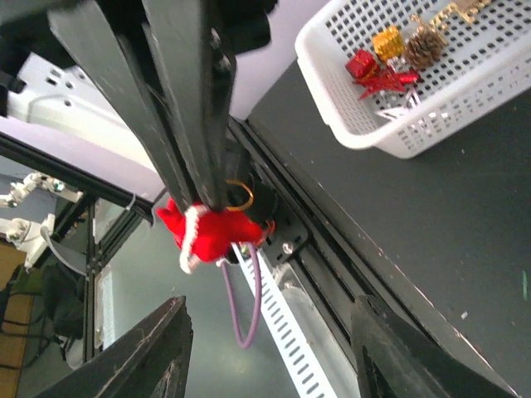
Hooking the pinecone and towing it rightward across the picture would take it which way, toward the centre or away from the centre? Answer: away from the centre
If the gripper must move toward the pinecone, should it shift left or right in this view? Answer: right
